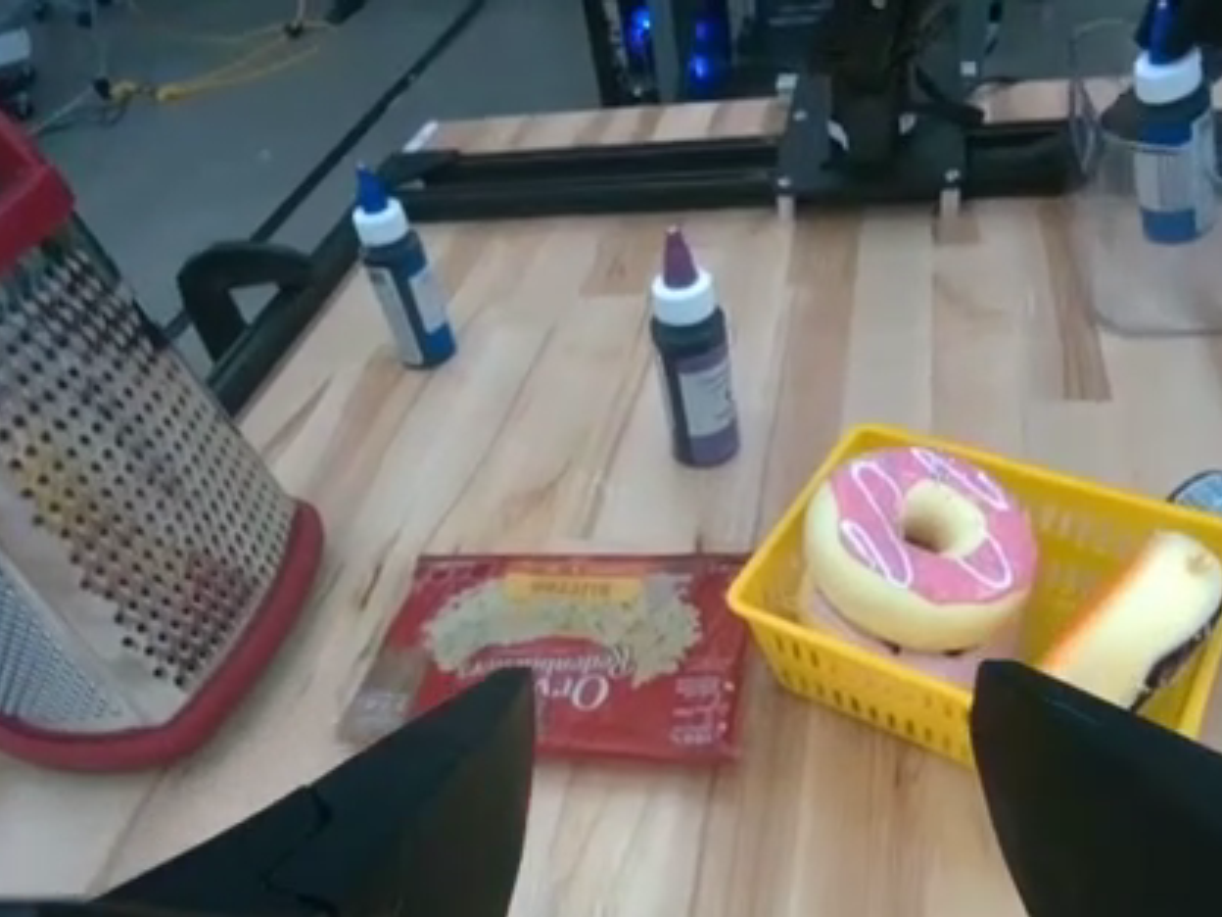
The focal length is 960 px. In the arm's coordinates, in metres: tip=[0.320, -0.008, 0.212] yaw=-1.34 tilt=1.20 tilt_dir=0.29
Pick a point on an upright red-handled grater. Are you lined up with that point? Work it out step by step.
Upright red-handled grater: pixel (7, 465)
Spot straight below the gripper: below the picture
Gap right in the picture ≈ -0.244 m
Gap up in the picture ≈ 0.177 m
Picture right, in the arm's axes = (cos(yaw), sin(yaw)) = (cos(-1.34), sin(-1.34)) = (0.229, -0.973)
Picture up, in the arm's axes = (-sin(yaw), cos(yaw)) = (0.973, 0.229)
Move = gap right * picture right + gap up * picture up = -0.244 * (0.229, -0.973) + 0.177 * (0.973, 0.229) = (0.116, 0.278) m
Target = tip + move = (0.320, -0.008) + (0.116, 0.278) = (0.436, 0.270) m
Distance to move = sqrt(0.116^2 + 0.278^2) = 0.301 m
Lined up (within 0.02 m)? 0.301 >= 0.02, so no
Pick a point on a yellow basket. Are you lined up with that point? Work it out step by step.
Yellow basket: pixel (873, 695)
Spot straight below the gripper: below the picture
Gap right in the picture ≈ 0.031 m
Gap up in the picture ≈ 0.144 m
Picture right, in the arm's axes = (cos(yaw), sin(yaw)) = (cos(-1.34), sin(-1.34)) = (0.229, -0.973)
Picture up, in the arm's axes = (-sin(yaw), cos(yaw)) = (0.973, 0.229)
Move = gap right * picture right + gap up * picture up = 0.031 * (0.229, -0.973) + 0.144 * (0.973, 0.229) = (0.147, 0.003) m
Target = tip + move = (0.320, -0.008) + (0.147, 0.003) = (0.467, -0.005) m
Distance to move = sqrt(0.147^2 + 0.003^2) = 0.147 m
Lined up (within 0.02 m)? 0.147 >= 0.02, so no
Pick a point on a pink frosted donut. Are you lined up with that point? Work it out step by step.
Pink frosted donut: pixel (923, 551)
Spot straight below the gripper: below the picture
Gap right in the picture ≈ 0.054 m
Gap up in the picture ≈ 0.176 m
Picture right, in the arm's axes = (cos(yaw), sin(yaw)) = (cos(-1.34), sin(-1.34)) = (0.229, -0.973)
Picture up, in the arm's axes = (-sin(yaw), cos(yaw)) = (0.973, 0.229)
Move = gap right * picture right + gap up * picture up = 0.054 * (0.229, -0.973) + 0.176 * (0.973, 0.229) = (0.184, -0.012) m
Target = tip + move = (0.320, -0.008) + (0.184, -0.012) = (0.504, -0.020) m
Distance to move = sqrt(0.184^2 + (-0.012)^2) = 0.184 m
Lined up (within 0.02 m)? 0.184 >= 0.02, so no
